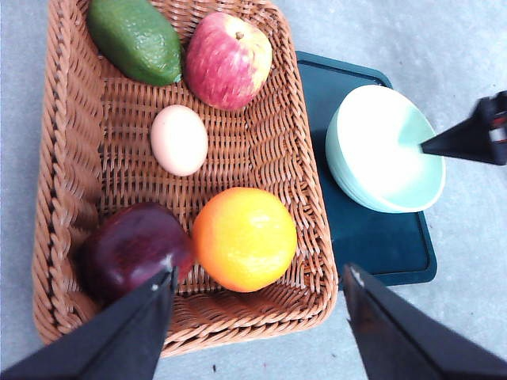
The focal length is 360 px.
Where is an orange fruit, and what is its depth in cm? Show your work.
Pixel: (243, 233)
Opposite edges: (209, 201), (281, 274)
Size in pixels = √((281 − 209)² + (274 − 201)²) = 103 px
True size ≈ 7.4 cm
Distance from the camera = focal length × true size / size in pixels = 360 × 7.4 / 103 = 25.9 cm
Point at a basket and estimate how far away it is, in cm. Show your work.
Pixel: (99, 166)
Opposite edges: (39, 178), (318, 178)
Size in pixels = 318 − 39 = 279 px
True size ≈ 19.6 cm
Distance from the camera = focal length × true size / size in pixels = 360 × 19.6 / 279 = 25.3 cm
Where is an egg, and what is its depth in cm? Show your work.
Pixel: (178, 134)
Opposite edges: (179, 105), (179, 175)
Size in pixels = 175 − 105 = 70 px
True size ≈ 5.6 cm
Distance from the camera = focal length × true size / size in pixels = 360 × 5.6 / 70 = 28.8 cm
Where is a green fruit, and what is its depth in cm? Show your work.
Pixel: (129, 31)
Opposite edges: (95, 42), (179, 42)
Size in pixels = 179 − 95 = 84 px
True size ≈ 6.5 cm
Distance from the camera = focal length × true size / size in pixels = 360 × 6.5 / 84 = 27.9 cm
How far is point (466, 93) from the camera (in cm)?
57.7
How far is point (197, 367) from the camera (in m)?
0.271
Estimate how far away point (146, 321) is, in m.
0.099
